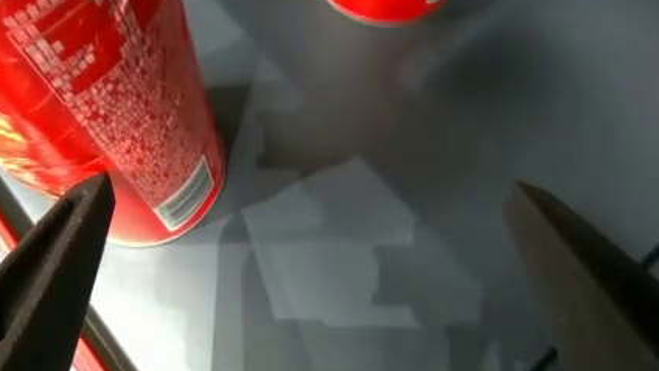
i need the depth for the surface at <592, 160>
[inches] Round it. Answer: 10 inches
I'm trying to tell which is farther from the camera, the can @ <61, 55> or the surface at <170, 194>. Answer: The surface at <170, 194>
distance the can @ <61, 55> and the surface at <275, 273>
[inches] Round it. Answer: 5 inches
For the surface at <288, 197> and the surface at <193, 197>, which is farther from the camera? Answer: The surface at <288, 197>
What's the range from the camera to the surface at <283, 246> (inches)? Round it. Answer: 8 inches
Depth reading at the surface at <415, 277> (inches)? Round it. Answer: 8 inches
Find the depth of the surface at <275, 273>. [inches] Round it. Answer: 8 inches
